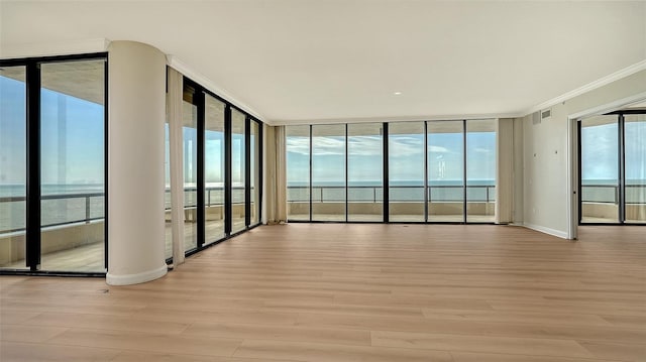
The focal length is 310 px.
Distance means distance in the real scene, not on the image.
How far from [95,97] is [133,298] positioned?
258cm

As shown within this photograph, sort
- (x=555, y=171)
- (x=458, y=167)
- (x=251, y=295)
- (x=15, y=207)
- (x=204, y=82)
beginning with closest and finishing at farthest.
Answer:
(x=251, y=295) → (x=15, y=207) → (x=204, y=82) → (x=555, y=171) → (x=458, y=167)

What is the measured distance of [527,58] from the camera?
13.7ft

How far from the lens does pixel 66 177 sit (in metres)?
3.91

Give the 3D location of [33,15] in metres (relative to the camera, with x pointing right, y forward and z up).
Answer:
(-2.87, 3.05, 1.64)

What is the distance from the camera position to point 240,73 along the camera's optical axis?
4.74m

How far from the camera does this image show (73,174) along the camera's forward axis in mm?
3920

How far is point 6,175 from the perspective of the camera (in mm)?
3861

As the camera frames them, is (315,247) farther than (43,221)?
Yes

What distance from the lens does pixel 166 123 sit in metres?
4.21

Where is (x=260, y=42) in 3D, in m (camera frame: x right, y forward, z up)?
(-0.74, 3.66, 1.64)

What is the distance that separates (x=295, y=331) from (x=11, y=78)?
4776 mm

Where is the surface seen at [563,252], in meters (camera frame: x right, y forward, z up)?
(3.93, 5.03, -1.17)

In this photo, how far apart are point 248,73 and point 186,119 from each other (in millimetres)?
1239

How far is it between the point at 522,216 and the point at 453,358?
7456 millimetres

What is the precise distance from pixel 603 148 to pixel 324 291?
934 cm

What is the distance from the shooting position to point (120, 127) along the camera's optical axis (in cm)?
355

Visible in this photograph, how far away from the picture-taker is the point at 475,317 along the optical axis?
8.61 ft

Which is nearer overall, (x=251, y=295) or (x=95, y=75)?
(x=251, y=295)

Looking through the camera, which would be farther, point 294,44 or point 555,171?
point 555,171

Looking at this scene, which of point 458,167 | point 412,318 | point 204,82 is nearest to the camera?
point 412,318

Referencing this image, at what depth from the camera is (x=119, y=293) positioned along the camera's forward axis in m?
3.25

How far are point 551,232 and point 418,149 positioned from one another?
12.3ft
